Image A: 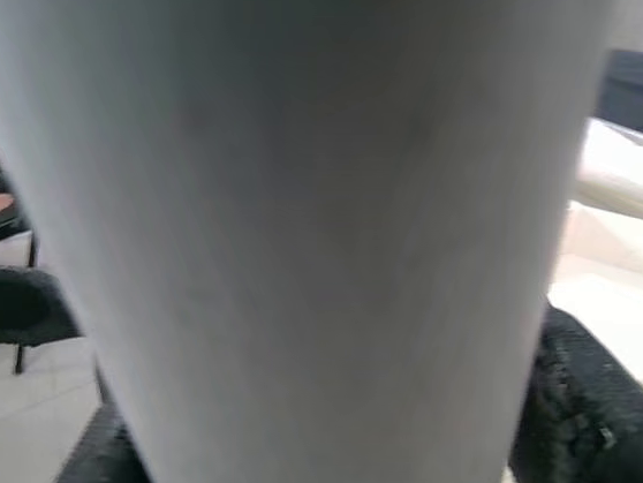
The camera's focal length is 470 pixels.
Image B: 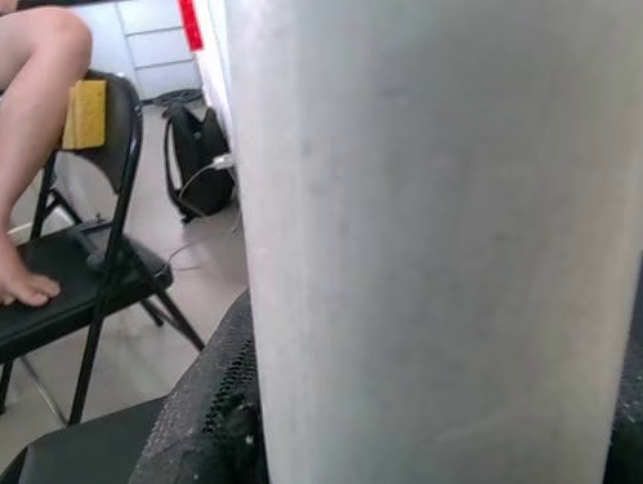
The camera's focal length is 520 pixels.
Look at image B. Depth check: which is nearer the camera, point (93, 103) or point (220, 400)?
Between point (220, 400) and point (93, 103), the nearer to the camera turns out to be point (220, 400).
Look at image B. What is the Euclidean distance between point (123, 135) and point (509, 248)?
A straight line from point (123, 135) to point (509, 248) would be 992mm long.
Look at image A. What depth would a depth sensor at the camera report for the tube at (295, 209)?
The z-distance from the camera to the tube at (295, 209) is 40mm.
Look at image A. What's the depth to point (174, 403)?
Point (174, 403) has a depth from the camera of 52mm.
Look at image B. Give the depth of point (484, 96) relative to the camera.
The camera depth at point (484, 96) is 45mm.
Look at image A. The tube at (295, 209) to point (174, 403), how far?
Taking depth into account, the tube at (295, 209) and point (174, 403) are 28mm apart.
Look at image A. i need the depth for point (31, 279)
The camera sees point (31, 279) at a depth of 145mm.
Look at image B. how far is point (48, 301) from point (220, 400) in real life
As the crow flies, point (220, 400) to point (48, 301) is 1070mm.
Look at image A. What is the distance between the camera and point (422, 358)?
As far as I can tell, point (422, 358) is 49mm from the camera.
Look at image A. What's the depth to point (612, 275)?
Point (612, 275) is at a depth of 263mm.
